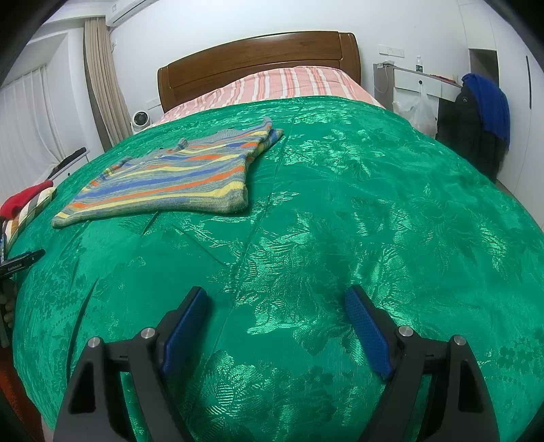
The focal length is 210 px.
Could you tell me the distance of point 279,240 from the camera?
0.131 meters

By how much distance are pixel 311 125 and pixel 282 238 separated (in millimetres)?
290

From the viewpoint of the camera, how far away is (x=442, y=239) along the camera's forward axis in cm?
10.8

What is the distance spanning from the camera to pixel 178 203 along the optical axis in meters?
0.171

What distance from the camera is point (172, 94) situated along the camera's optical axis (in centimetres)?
148.1

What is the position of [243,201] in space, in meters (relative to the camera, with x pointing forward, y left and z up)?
(0.160, 0.024, 0.024)

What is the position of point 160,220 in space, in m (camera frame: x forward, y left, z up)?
(0.163, 0.099, 0.010)

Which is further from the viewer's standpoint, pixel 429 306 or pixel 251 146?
pixel 251 146

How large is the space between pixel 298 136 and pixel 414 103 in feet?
4.566

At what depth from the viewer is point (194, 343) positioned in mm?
83

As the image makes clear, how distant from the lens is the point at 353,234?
126 mm

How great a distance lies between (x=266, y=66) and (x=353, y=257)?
1772 mm

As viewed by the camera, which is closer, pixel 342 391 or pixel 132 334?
pixel 342 391

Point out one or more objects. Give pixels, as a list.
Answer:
- blue garment (490,98)

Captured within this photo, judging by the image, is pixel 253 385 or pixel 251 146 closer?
pixel 253 385

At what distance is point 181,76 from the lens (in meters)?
1.378

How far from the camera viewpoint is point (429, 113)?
1.006 m

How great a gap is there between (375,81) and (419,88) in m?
0.500
